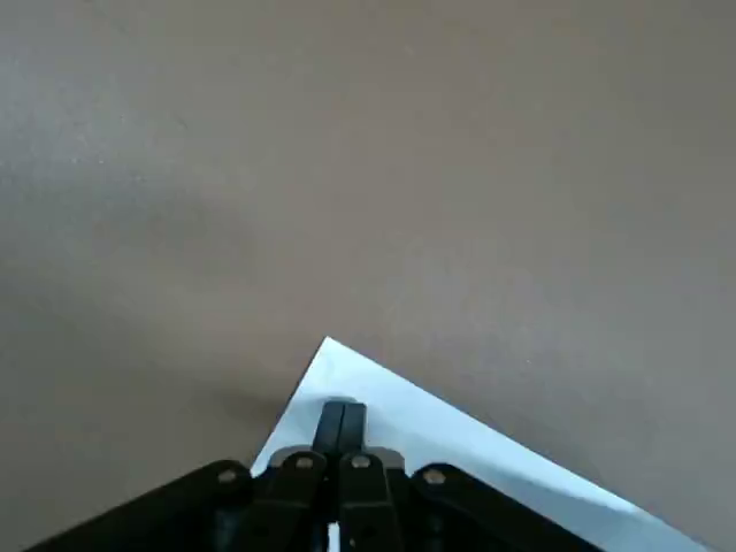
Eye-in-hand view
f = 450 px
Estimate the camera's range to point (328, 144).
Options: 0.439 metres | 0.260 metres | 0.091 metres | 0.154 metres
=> 0.154 metres
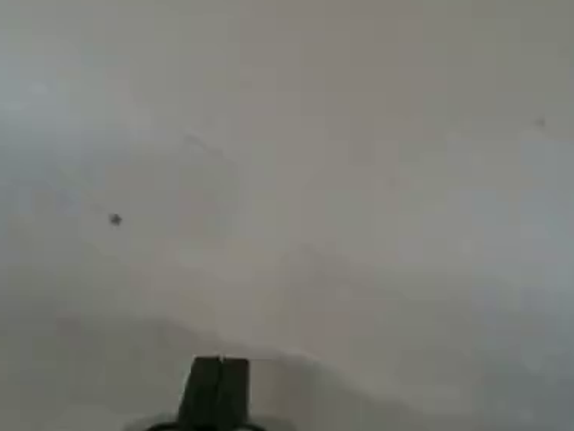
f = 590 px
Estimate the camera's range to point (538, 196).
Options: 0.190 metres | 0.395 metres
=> 0.190 metres
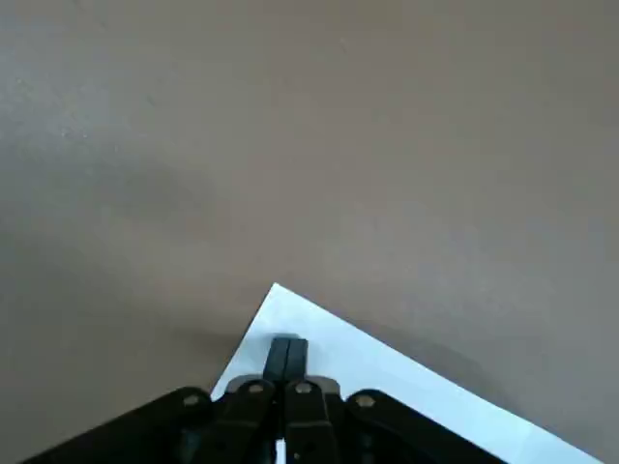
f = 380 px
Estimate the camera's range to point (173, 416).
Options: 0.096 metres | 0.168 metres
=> 0.096 metres
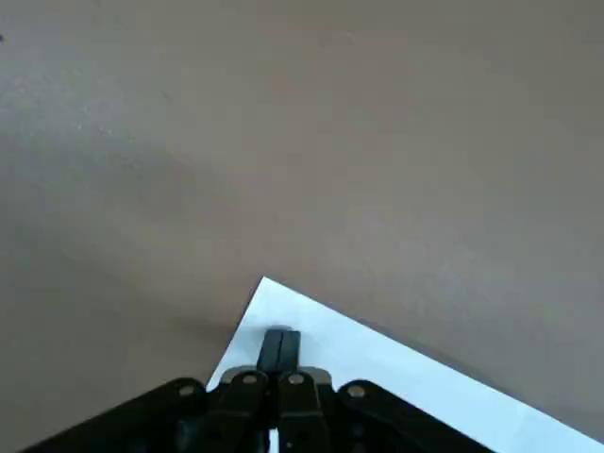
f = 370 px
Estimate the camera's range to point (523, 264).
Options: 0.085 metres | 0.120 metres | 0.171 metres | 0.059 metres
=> 0.171 metres
